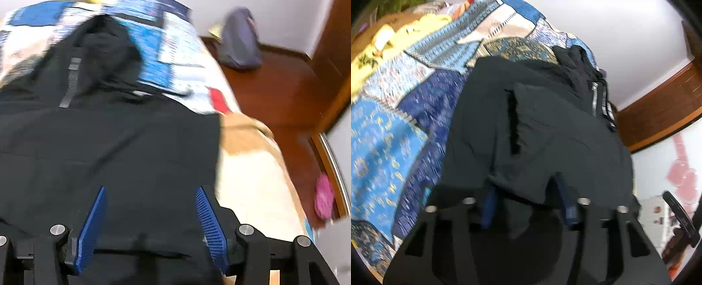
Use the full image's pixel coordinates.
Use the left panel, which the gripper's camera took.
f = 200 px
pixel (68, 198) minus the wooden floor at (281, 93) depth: -41.1 in.
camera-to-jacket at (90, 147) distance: 10.3 in.
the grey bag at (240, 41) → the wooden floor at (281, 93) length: 18.0 in.
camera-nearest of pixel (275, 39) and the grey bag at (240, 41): The grey bag at (240, 41).
